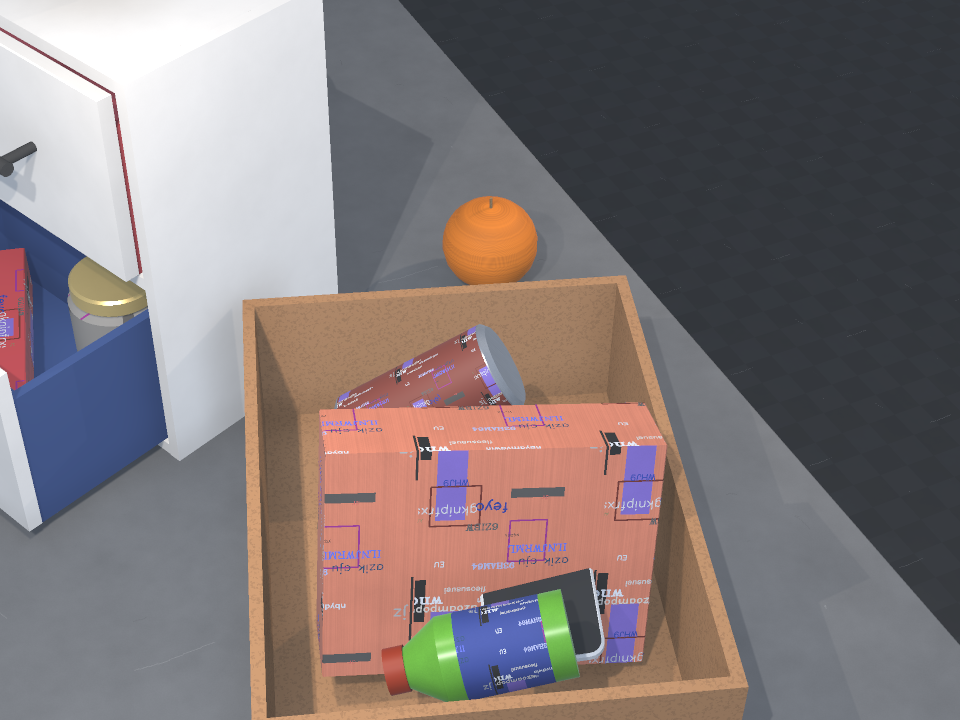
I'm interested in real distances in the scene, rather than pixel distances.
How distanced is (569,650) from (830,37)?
87.14 inches

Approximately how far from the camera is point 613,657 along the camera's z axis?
3.710 feet

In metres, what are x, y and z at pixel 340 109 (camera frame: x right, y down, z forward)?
(-0.143, -0.256, 1.678)

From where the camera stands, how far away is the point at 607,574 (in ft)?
3.610

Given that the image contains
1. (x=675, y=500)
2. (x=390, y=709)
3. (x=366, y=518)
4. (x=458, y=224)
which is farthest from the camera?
(x=458, y=224)

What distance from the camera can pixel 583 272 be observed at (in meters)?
1.487

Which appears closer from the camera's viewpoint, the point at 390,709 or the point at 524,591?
the point at 390,709

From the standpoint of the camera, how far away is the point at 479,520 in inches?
41.99

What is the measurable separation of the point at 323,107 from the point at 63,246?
28.1 cm

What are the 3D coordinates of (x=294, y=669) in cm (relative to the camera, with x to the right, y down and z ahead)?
(-13.0, 21.6, 114.7)

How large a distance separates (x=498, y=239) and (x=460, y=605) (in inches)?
16.45

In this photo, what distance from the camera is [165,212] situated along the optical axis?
1.155m

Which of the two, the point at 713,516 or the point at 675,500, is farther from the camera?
the point at 713,516

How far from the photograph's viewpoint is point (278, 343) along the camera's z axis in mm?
1285

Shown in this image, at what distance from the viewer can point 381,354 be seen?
4.284ft

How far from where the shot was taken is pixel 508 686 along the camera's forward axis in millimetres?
1020

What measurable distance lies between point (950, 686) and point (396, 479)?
0.425 meters
